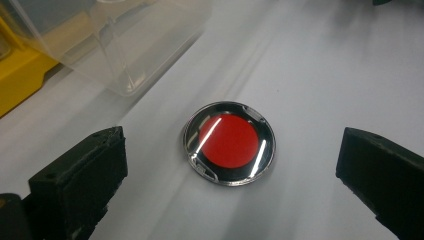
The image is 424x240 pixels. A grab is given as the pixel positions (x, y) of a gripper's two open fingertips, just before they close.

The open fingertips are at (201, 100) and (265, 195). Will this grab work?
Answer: Yes

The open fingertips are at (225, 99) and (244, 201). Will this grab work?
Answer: Yes

